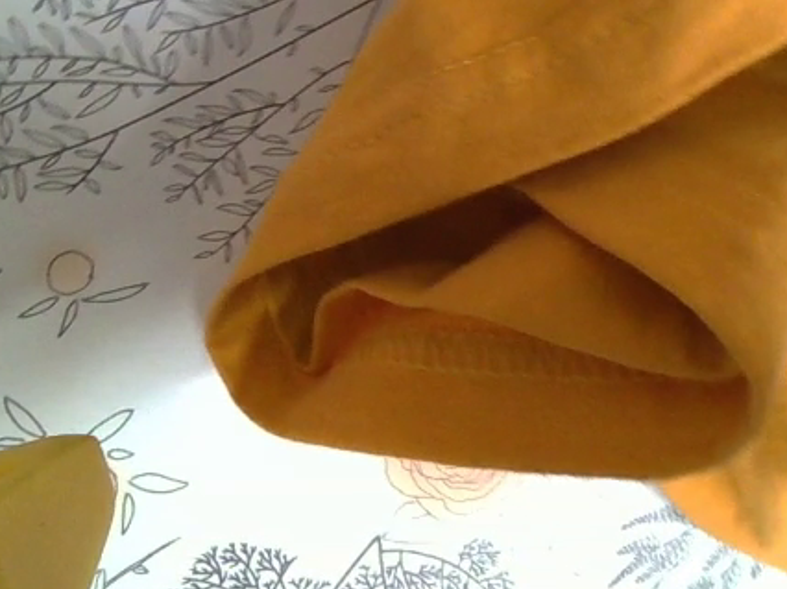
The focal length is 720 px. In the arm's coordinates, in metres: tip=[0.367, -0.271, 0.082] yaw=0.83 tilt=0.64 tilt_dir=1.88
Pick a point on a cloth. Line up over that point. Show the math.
Cloth: pixel (599, 207)
Where the gripper would land: (393, 414)
Gap right in the image ~ 0.029 m
Gap up in the image ~ 0.035 m
Image right, in the arm's axes = (cos(yaw), sin(yaw)) = (cos(0.83), sin(0.83)) = (0.675, 0.738)
Image up, in the arm's axes = (-sin(yaw), cos(yaw)) = (-0.738, 0.675)
Move = gap right * image right + gap up * image up = 0.029 * (0.675, 0.738) + 0.035 * (-0.738, 0.675) = (-0.006, 0.045) m
Target = tip + move = (0.367, -0.271) + (-0.006, 0.045) = (0.361, -0.226) m
Distance to move = sqrt((-0.006)**2 + 0.045**2) = 0.045 m
Lined up before moving (within 0.02 m)? 0.045 >= 0.02, so no
